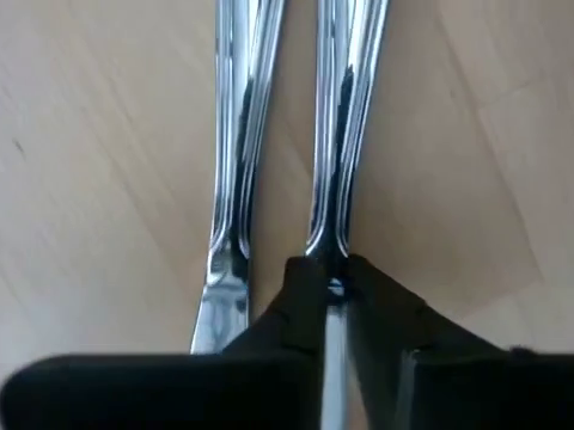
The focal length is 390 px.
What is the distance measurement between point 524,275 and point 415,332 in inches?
2.02

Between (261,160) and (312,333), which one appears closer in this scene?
(312,333)

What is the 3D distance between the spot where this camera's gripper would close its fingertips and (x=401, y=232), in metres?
0.024

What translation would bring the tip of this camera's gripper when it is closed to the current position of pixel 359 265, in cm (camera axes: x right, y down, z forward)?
(0.4, -0.6, -1.3)

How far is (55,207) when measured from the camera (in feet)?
0.324

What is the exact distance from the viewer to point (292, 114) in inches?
3.45

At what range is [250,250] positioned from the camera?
0.094m

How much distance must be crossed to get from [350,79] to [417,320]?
5.2 cm

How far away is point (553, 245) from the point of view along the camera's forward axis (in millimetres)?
96

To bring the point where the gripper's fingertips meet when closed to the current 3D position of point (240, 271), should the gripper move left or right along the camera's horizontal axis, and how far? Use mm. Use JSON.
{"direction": "left", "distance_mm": 25}

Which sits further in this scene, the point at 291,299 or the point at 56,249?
the point at 56,249

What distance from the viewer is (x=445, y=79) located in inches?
3.51

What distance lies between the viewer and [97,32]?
0.296 feet

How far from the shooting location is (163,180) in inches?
3.80

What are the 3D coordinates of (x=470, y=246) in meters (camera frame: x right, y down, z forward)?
(0.046, 0.008, 0.097)

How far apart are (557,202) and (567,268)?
0.018m

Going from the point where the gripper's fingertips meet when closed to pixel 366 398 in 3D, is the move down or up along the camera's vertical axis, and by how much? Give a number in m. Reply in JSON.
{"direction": "down", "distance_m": 0.022}

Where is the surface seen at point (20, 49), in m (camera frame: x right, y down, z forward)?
(-0.062, -0.039, 0.092)

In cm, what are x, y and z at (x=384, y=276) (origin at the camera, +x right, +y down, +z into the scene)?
(2.2, 1.4, 8.9)

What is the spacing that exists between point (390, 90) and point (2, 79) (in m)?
0.091

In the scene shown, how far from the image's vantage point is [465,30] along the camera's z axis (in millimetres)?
87

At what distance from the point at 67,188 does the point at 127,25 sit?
0.042 m

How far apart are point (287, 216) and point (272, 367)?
0.192ft

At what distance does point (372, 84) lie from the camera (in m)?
0.086
